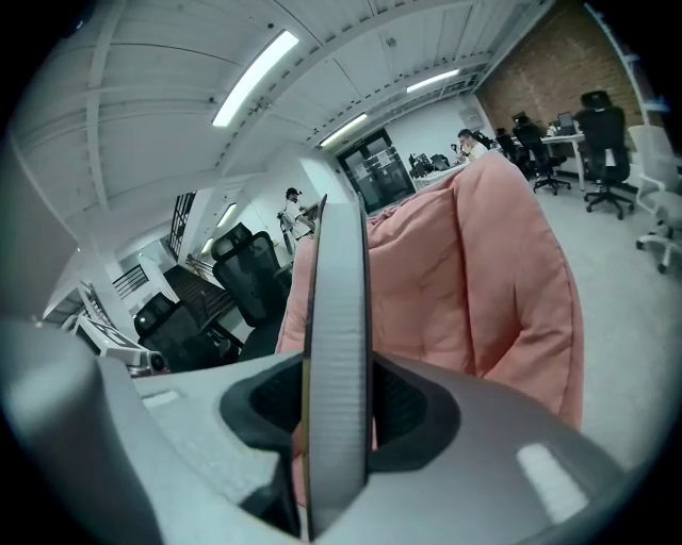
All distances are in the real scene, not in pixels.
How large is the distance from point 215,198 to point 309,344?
4589 millimetres

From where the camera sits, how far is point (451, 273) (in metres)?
0.306

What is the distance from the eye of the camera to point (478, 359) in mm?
238

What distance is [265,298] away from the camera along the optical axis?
3.546 feet

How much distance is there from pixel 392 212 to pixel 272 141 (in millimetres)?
3677

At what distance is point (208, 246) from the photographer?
4116 millimetres

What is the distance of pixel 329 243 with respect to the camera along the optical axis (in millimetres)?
99

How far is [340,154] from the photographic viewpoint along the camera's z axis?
4.521 metres

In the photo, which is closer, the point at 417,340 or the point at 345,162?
the point at 417,340

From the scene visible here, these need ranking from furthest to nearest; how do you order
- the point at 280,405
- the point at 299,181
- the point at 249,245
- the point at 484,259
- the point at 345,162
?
the point at 345,162
the point at 299,181
the point at 249,245
the point at 484,259
the point at 280,405

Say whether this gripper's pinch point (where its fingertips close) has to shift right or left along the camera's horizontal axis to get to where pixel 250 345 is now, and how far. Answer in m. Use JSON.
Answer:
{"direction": "left", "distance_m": 0.557}

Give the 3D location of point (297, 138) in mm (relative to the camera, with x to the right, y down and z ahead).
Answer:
(-1038, -3110, 3006)

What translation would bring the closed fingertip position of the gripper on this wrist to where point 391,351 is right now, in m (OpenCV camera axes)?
(0.139, 0.160, 0.297)

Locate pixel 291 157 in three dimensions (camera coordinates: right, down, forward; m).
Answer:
(-1.113, -2.528, 2.956)

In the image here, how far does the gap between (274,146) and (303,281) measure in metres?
3.838

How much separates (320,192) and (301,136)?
1488 mm

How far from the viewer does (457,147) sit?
2.933 metres

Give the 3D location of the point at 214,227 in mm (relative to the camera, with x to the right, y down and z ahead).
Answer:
(-3730, -1354, 3878)

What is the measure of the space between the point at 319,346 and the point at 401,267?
1.074 ft

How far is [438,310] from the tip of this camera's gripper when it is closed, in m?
0.307

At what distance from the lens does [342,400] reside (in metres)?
0.069

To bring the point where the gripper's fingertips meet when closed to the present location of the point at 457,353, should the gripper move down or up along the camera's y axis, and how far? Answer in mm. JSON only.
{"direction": "down", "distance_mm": 116}

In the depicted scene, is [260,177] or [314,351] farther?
[260,177]

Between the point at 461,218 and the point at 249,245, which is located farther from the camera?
the point at 249,245

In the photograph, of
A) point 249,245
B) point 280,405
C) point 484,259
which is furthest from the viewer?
point 249,245

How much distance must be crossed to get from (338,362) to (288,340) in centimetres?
43.5

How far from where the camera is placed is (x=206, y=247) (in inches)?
163.09
